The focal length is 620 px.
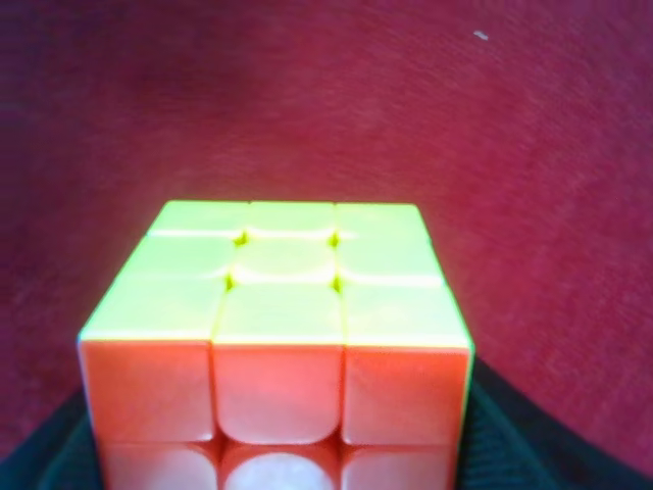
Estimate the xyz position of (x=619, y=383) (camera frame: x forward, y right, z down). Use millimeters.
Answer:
(302, 137, 60)

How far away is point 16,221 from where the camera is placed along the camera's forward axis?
28.6cm

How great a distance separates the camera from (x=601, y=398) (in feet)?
1.00

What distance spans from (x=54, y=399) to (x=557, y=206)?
0.26 m

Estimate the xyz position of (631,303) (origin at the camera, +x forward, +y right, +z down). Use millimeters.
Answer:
(292, 138, 21)

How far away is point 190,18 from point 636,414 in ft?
0.90

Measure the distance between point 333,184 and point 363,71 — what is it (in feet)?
0.16

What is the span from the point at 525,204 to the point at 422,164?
1.96 inches

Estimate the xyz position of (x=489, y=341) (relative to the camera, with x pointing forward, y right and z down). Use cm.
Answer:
(29.8, 7.4, 4.0)

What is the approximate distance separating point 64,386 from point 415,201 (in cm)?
19.1

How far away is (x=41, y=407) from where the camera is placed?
1.017ft

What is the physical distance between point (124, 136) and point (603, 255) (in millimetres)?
220

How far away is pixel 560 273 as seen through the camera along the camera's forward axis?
28.9 cm

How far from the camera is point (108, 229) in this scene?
28.7cm

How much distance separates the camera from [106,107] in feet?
0.90

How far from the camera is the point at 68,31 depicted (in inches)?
10.41

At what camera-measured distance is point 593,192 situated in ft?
0.91

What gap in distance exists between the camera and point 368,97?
0.27 metres
